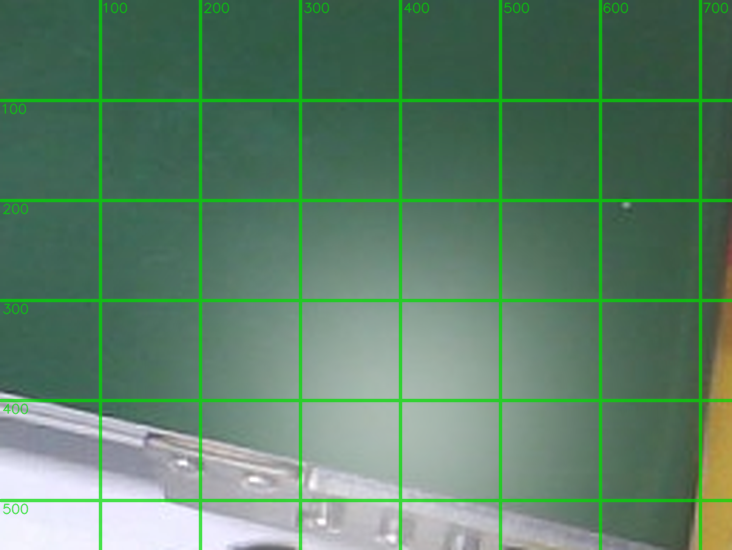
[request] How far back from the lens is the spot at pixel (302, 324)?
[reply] 29 cm.
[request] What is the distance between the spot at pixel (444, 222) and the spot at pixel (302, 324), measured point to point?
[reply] 4 cm.
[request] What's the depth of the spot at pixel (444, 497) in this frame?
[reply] 28 cm.
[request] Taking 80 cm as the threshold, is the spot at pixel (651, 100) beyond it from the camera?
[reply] No.
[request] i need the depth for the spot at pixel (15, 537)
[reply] 34 cm.
